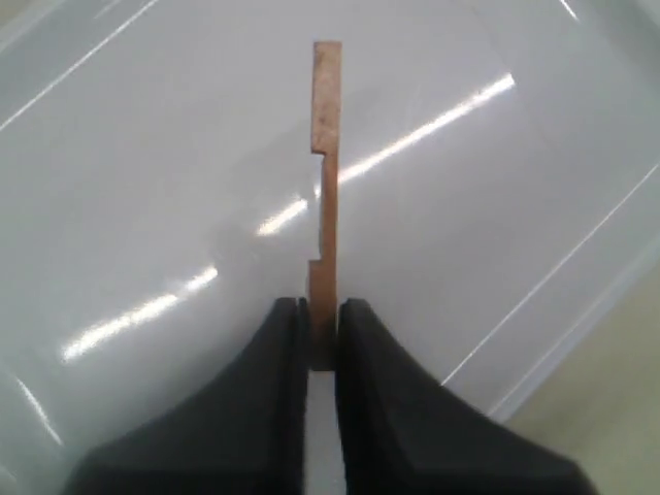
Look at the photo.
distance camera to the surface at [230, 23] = 17.2cm
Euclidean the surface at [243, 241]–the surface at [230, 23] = 7.4cm
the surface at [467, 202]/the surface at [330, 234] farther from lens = the surface at [467, 202]
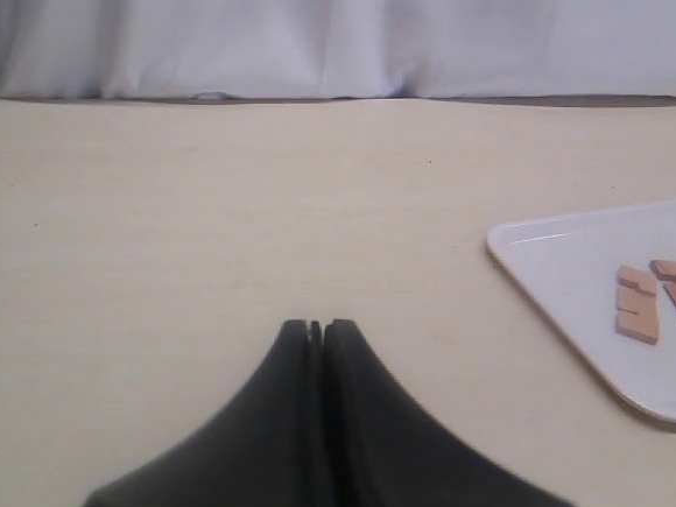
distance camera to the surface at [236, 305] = 38.9cm
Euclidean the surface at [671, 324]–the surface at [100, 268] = 40.3cm
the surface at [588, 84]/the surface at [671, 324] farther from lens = the surface at [588, 84]
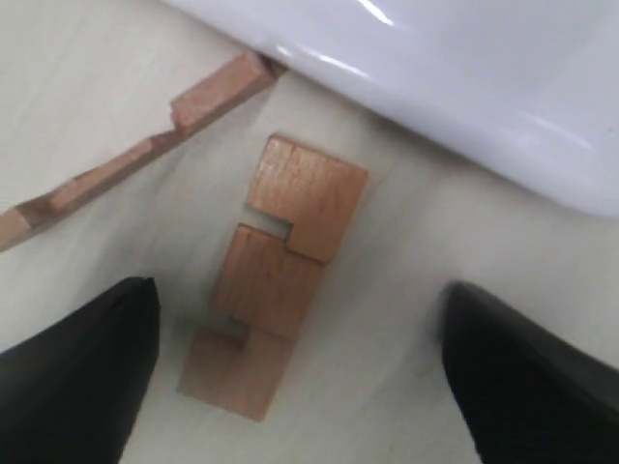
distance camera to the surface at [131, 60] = 11.0cm
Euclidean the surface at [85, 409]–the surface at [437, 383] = 8.5cm
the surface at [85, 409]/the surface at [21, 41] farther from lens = the surface at [21, 41]
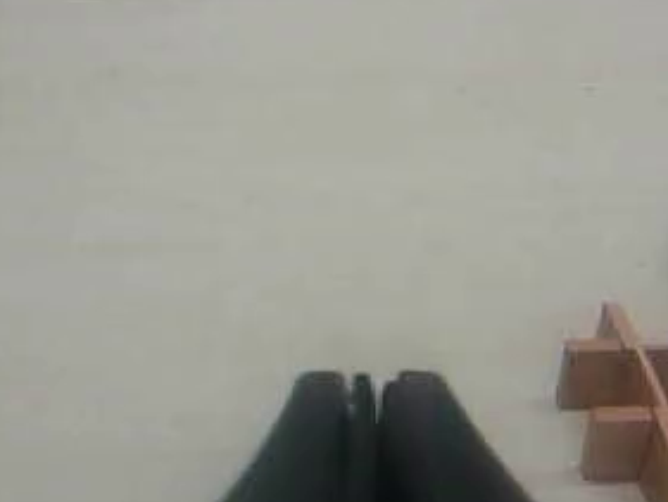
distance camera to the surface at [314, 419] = 10.3cm
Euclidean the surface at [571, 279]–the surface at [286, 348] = 11.7cm
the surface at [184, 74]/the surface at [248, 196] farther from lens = the surface at [184, 74]
